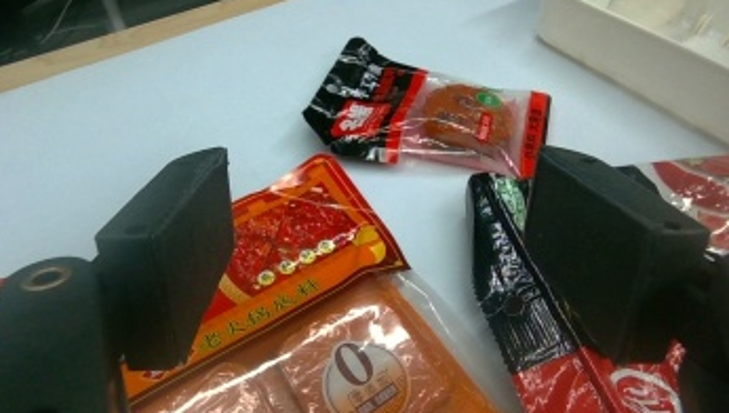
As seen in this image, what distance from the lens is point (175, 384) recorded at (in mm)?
183

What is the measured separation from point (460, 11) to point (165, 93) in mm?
274

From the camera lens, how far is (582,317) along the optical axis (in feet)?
0.295

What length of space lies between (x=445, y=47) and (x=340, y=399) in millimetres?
303

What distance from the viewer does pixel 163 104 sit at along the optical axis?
1.065 ft

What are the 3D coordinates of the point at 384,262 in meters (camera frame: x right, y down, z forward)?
(0.010, 0.028, 0.231)

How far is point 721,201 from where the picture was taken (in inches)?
9.34

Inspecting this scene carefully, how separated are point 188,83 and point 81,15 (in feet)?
5.610

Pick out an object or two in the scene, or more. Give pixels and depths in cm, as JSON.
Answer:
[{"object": "cubes", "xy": [359, 378], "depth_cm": 18.4}]

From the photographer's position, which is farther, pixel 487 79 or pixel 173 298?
pixel 487 79

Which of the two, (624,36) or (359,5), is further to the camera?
(359,5)

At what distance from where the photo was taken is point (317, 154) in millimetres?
268

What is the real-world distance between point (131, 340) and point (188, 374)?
0.125m

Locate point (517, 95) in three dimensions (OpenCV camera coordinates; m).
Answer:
(0.108, -0.079, 0.326)

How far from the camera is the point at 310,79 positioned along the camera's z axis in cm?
34.9

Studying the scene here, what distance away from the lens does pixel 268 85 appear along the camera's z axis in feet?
1.123

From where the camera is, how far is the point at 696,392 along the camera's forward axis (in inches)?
2.73

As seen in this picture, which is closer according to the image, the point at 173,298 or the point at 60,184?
the point at 173,298
